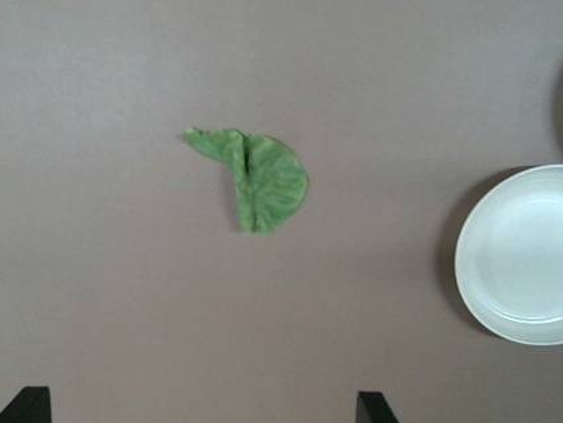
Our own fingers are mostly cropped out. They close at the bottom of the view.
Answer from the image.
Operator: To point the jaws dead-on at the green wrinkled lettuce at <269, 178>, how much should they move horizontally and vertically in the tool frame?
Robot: right by 4.5cm and up by 7.3cm
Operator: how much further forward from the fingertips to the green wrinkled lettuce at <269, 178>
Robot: 41.4cm
